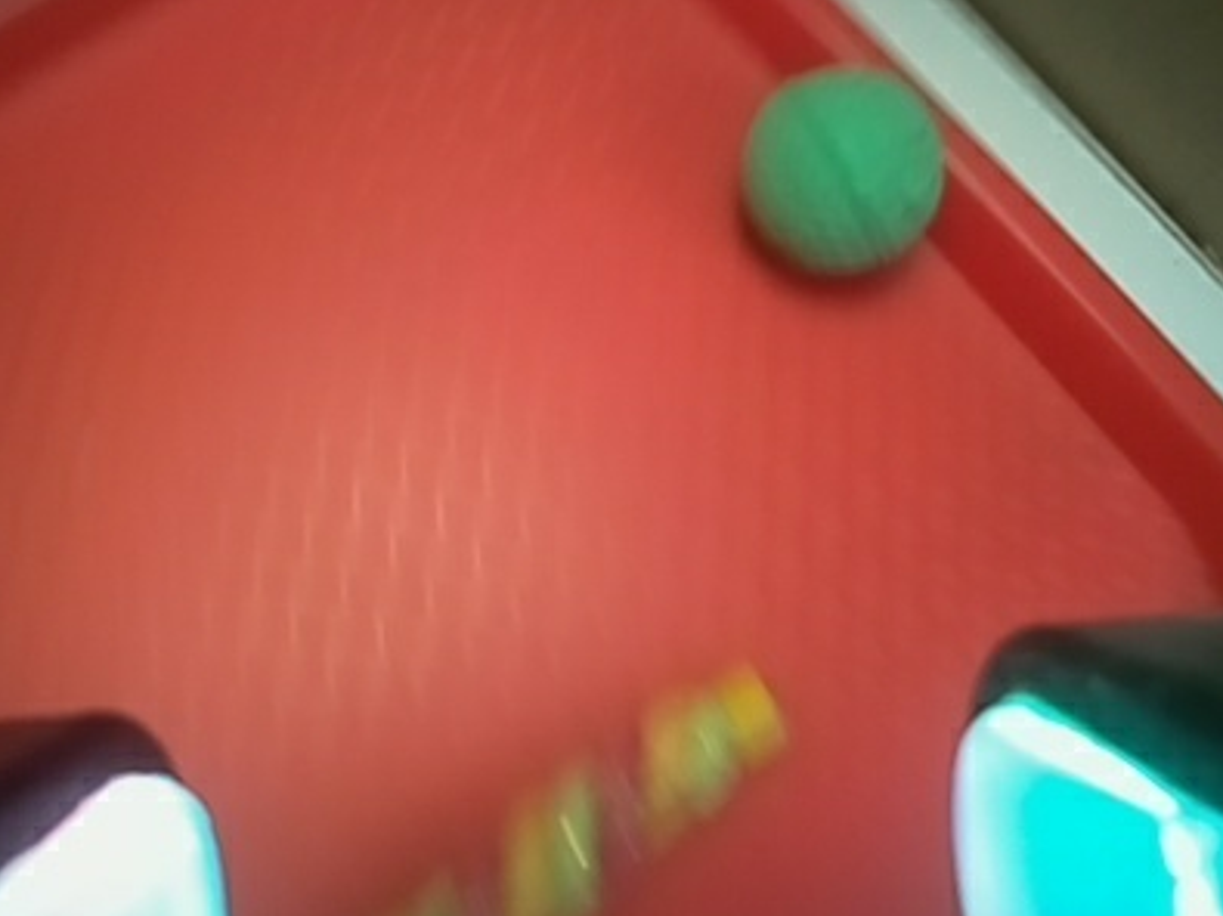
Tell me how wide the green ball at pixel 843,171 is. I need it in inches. Approximately 1.7 in.
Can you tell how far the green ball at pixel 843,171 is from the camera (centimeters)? Approximately 21.5 cm.
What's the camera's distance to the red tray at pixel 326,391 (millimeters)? Approximately 219 mm.
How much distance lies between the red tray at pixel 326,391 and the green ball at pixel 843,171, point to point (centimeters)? Approximately 11.9 cm.
